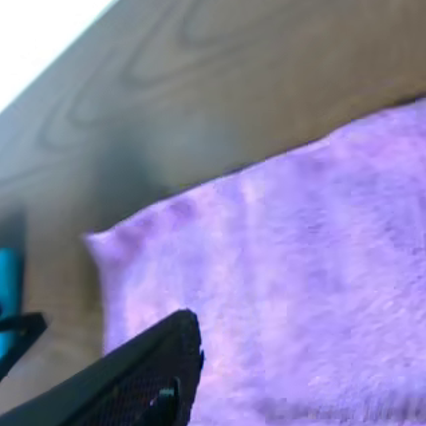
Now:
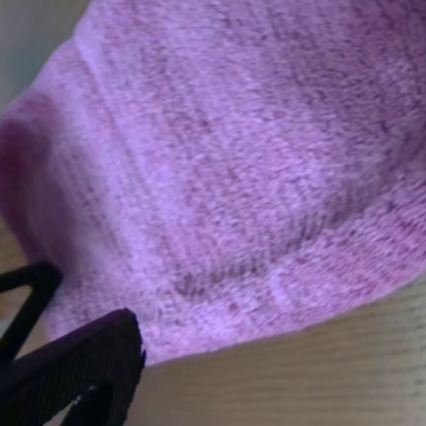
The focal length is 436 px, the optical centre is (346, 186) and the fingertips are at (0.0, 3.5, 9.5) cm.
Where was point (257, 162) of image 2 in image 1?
[376, 332]
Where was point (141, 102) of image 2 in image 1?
[286, 247]
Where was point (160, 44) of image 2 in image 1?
[322, 212]
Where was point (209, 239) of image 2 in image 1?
[305, 374]
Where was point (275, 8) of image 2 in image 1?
out of view
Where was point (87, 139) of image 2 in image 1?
[216, 250]
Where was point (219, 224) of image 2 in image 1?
[320, 366]
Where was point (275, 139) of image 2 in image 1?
[401, 321]
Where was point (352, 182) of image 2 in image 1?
out of view
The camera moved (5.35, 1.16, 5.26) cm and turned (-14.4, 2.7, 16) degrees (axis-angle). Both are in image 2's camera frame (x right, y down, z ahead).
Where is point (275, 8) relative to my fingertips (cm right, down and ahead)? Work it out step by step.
In image 1: out of view, so can't triangulate
Depth by eye: about 13.9 cm
Right of the camera = (x - centre x) * depth / focal length = (275 - 346) * 13.9 / 436 = -2.3 cm
Down from the camera = (y - centre y) * depth / focal length = (8 - 186) * 13.9 / 436 = -5.7 cm
Offset = (right, down, depth) - fingertips = (-2.3, -5.7, 13.9) - (0.0, 3.5, 9.5) = (-2.3, -9.2, 4.4) cm
If I closed now, would that point be between the fingertips? no
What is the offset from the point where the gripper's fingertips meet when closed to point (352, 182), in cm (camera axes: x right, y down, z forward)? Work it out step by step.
In image 1: out of view, so can't triangulate
Depth by eye: about 13.4 cm
Right of the camera = (x - centre x) * depth / focal length = (352 - 346) * 13.4 / 436 = 0.2 cm
Down from the camera = (y - centre y) * depth / focal length = (182 - 186) * 13.4 / 436 = -0.1 cm
Offset = (right, down, depth) - fingertips = (0.2, -0.1, 13.4) - (0.0, 3.5, 9.5) = (0.2, -3.6, 3.9) cm
If I closed now, would that point be between the fingertips? no
